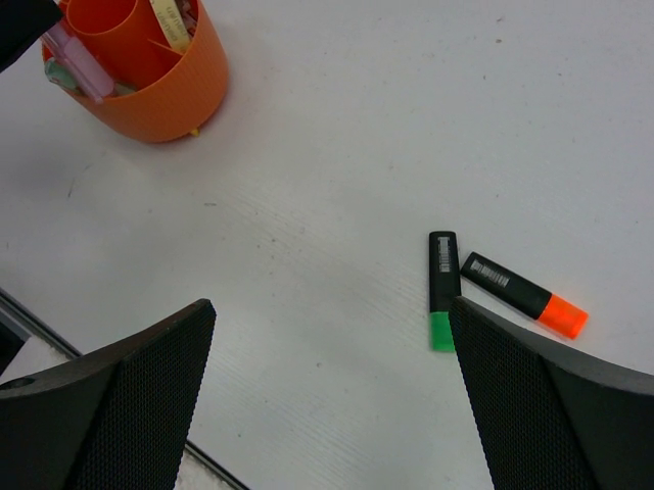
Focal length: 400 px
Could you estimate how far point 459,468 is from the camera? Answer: ~31.8cm
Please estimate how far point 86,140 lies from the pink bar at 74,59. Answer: ~14.1cm
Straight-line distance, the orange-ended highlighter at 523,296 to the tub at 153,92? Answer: ~35.6cm
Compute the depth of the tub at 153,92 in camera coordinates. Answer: ~33.7cm
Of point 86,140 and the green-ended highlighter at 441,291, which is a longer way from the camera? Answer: point 86,140
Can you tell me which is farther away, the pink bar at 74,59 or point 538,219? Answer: point 538,219
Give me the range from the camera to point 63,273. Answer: ~39.7cm
